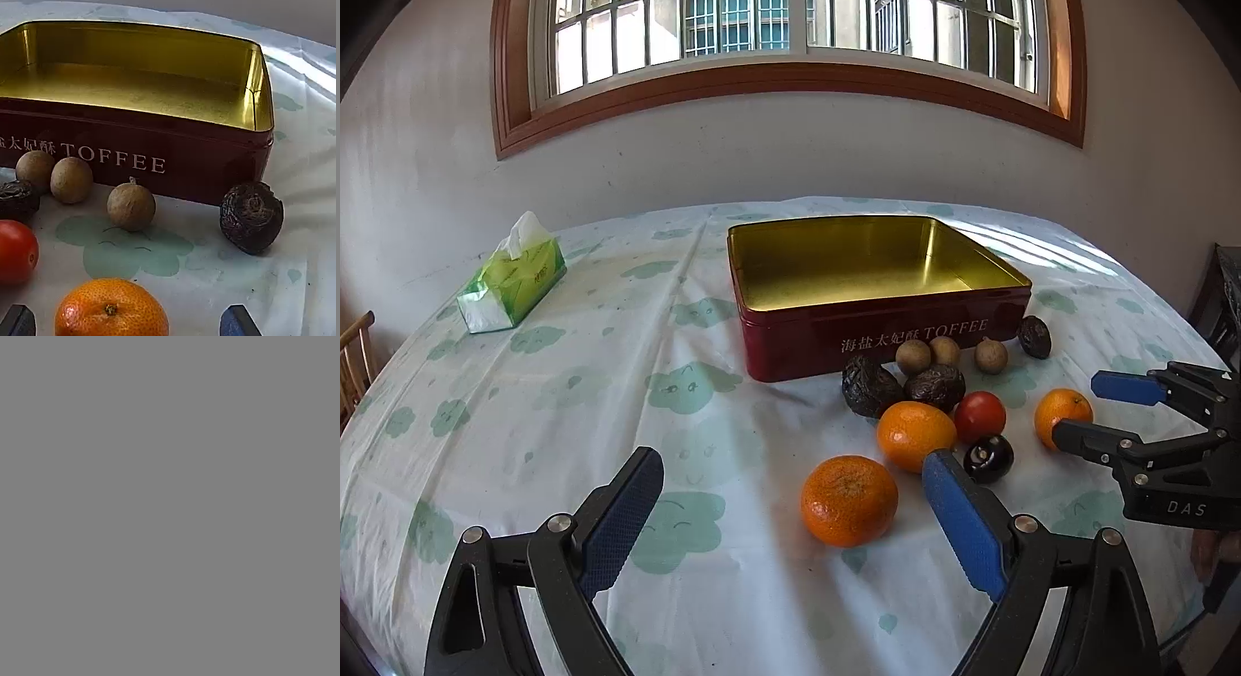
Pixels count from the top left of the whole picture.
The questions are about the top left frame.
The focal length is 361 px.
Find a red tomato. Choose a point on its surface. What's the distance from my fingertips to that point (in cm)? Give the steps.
Where the fingertips would meet: pixel (131, 319), depth ≈ 12.9 cm
Red tomato: pixel (4, 252), depth ≈ 15.0 cm
Forward = object depth - fingertip depth = 15.0 - 12.9 = 2.1 cm
Right of the fingertips ≈ -5.4 cm
Down from the fingertips ≈ -2.3 cm
Distance = √(forward² + right² + down²) = √(2.1² + (-5.4)² + (-2.3)²) = 6.2 cm
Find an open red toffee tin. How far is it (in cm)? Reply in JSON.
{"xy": [107, 161], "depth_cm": 20.3}
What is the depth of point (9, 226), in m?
0.156
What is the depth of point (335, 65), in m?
0.400
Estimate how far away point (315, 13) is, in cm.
51.3
